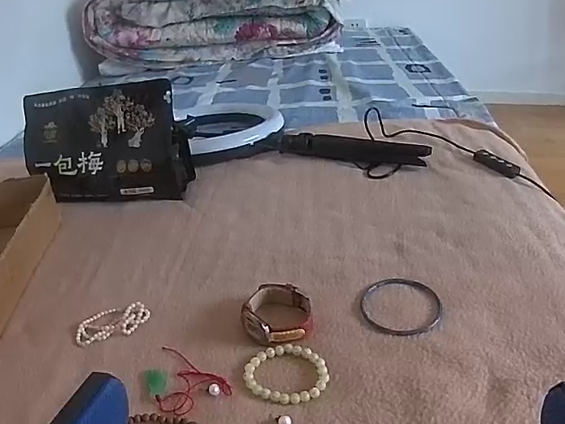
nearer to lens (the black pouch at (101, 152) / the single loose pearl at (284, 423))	single loose pearl
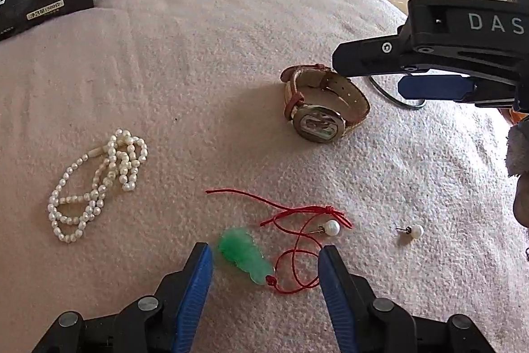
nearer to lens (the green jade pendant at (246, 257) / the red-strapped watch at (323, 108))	green jade pendant
